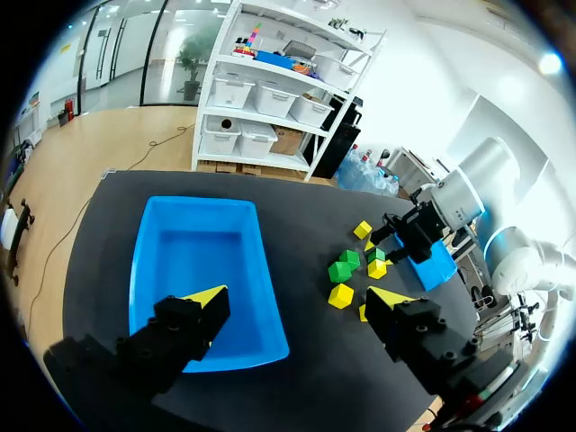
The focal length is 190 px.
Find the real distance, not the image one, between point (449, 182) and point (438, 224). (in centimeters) About 8.0 cm
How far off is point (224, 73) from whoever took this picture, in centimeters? About 116.0 cm
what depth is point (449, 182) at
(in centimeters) About 24.6 cm
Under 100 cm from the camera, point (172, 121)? No
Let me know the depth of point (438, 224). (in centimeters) About 27.6 cm
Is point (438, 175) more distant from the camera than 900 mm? Yes
